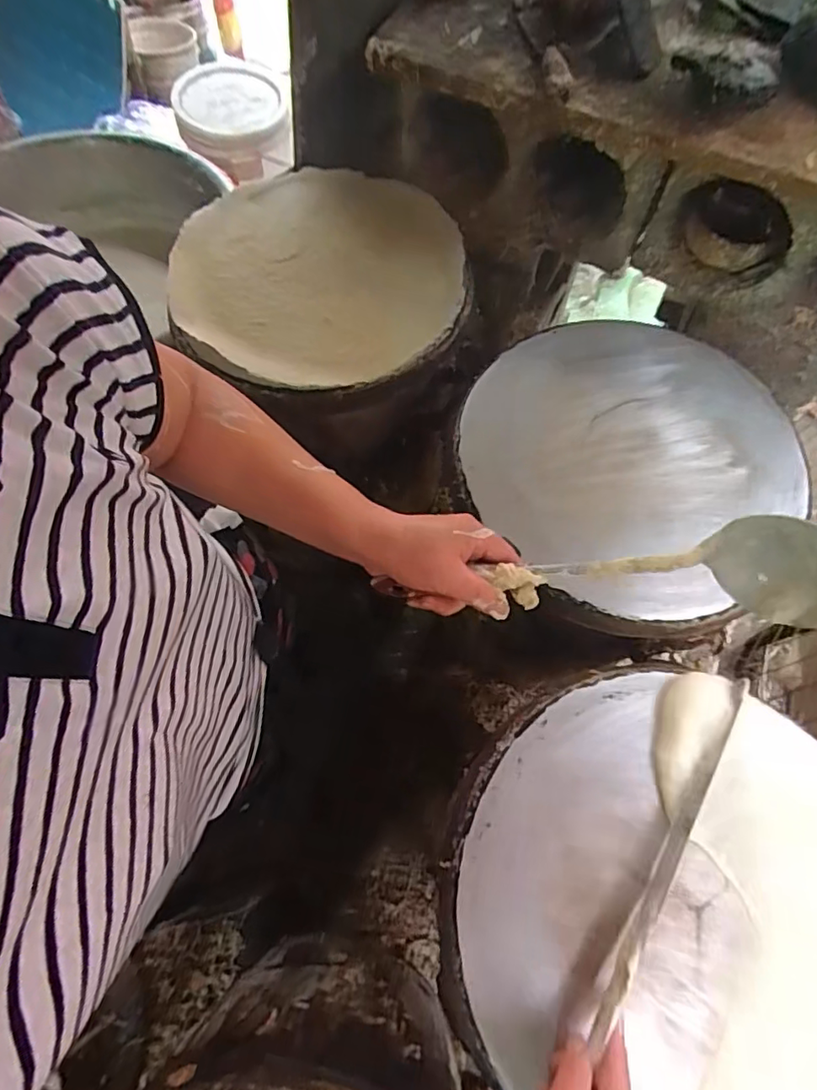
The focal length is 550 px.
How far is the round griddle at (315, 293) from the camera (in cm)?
70.7
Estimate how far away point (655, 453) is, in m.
0.593
